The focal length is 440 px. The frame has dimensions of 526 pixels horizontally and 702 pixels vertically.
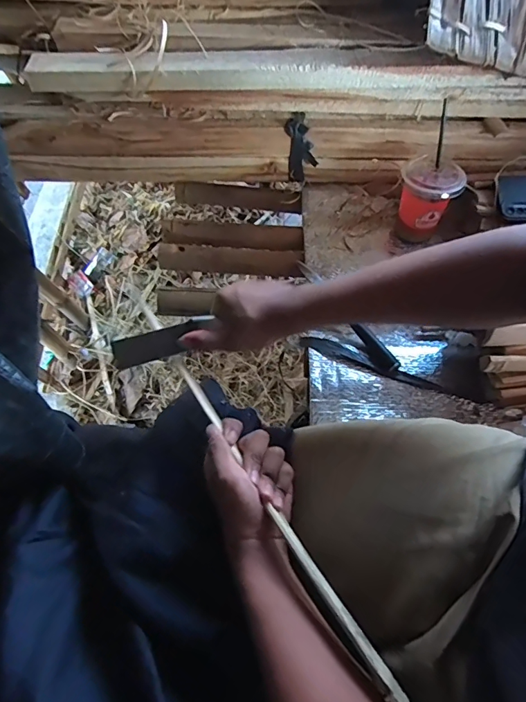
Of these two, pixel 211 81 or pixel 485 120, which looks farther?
pixel 485 120

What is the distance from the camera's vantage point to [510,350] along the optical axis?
50.4cm

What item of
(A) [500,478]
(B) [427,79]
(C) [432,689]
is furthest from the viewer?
(B) [427,79]

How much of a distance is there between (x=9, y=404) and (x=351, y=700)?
1.278 feet

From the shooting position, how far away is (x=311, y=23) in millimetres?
622

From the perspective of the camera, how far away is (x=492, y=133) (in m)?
0.669

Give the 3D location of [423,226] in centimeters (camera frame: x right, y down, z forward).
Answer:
(23.8, -18.5, 65.2)

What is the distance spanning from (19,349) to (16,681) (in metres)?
0.307

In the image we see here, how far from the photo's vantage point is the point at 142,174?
27.60 inches

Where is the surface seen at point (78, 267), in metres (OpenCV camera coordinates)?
(-0.520, -0.235, 1.239)

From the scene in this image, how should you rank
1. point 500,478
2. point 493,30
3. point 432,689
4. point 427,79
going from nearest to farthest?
point 432,689, point 500,478, point 493,30, point 427,79

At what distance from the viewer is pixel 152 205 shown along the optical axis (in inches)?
50.89

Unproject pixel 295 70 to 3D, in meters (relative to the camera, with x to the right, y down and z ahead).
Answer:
(0.044, -0.372, 0.582)

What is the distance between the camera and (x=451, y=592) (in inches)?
13.50

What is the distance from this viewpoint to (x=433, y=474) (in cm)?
39.2

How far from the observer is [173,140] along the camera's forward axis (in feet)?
2.177

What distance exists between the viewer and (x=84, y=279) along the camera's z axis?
1.232 m

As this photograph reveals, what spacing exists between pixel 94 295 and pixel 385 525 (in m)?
1.059

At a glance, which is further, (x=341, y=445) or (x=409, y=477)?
(x=341, y=445)

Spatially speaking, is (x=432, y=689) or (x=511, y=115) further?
(x=511, y=115)

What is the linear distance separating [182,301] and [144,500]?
30.4 cm

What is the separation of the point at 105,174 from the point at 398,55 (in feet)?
1.525

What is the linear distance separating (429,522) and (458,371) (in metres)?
0.289
